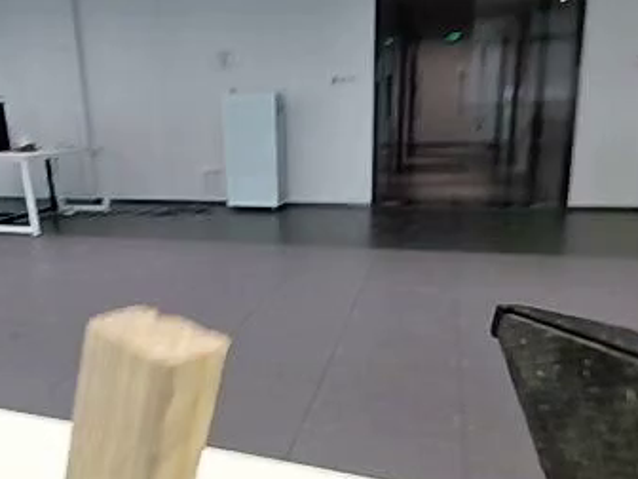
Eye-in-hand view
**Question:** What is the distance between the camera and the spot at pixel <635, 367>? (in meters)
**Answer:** Somewhere near 0.074 meters.

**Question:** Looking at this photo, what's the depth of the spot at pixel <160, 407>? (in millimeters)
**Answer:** That's 155 millimeters.

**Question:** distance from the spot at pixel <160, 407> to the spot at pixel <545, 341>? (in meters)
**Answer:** Straight line: 0.106 meters.

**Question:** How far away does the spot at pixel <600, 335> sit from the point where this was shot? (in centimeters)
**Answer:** 8.1 centimeters, roughly.

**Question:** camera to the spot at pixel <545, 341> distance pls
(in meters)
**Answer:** Its depth is about 0.090 meters.

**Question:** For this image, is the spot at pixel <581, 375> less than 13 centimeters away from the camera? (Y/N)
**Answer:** Y.

